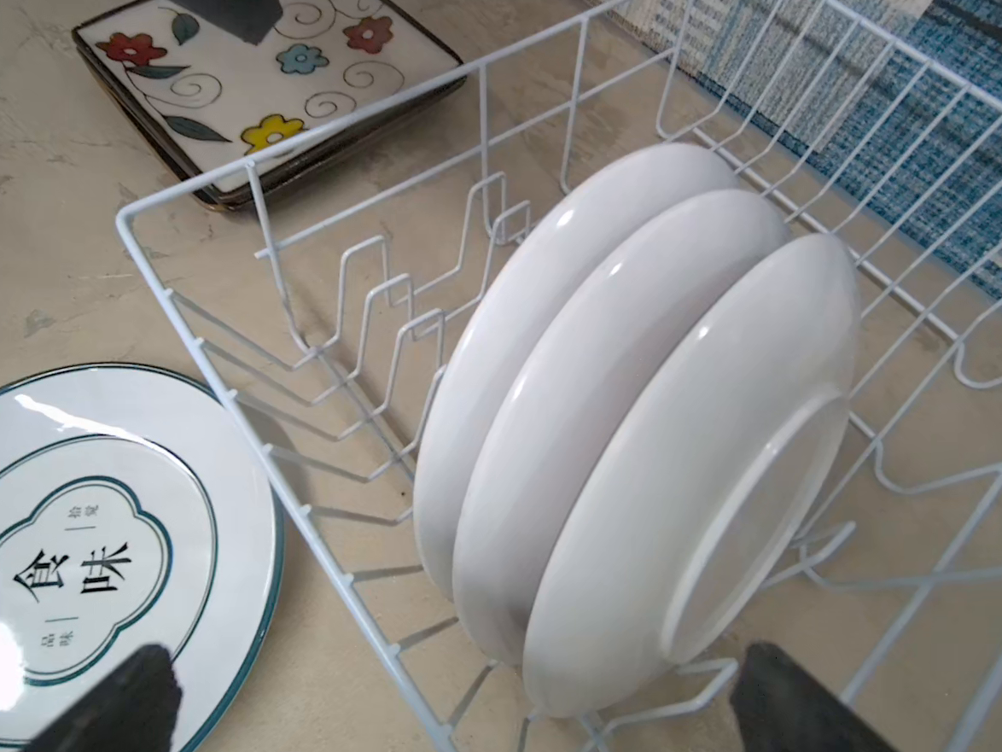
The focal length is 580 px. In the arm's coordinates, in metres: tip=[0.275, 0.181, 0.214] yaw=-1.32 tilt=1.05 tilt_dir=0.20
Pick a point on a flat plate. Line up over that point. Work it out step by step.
Flat plate: pixel (29, 562)
Where the gripper would land: (408, 736)
Gap right in the picture ≈ -0.184 m
Gap up in the picture ≈ 0.067 m
Picture right, in the arm's axes = (cos(yaw), sin(yaw)) = (cos(-1.32), sin(-1.32)) = (0.248, -0.969)
Picture up, in the arm's axes = (-sin(yaw), cos(yaw)) = (0.969, 0.248)
Move = gap right × picture right + gap up × picture up = -0.184 × (0.248, -0.969) + 0.067 × (0.969, 0.248) = (0.019, 0.195) m
Goal = tip + move = (0.275, 0.181) + (0.019, 0.195) = (0.294, 0.376) m
Distance to move = √(0.019² + 0.195²) = 0.196 m
Lined up before the move (within 0.02 m)? 0.196 ≥ 0.02, so no
